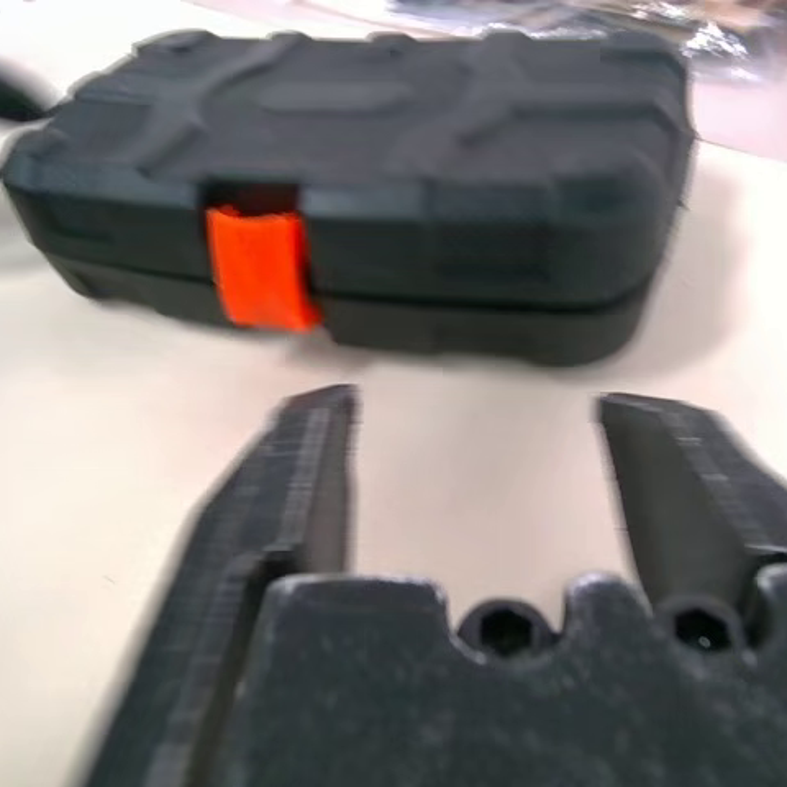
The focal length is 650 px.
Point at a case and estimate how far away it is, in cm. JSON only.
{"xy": [361, 181], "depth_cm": 17.6}
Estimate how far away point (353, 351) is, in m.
0.22
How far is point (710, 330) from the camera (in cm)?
21.0
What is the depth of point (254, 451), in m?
0.08
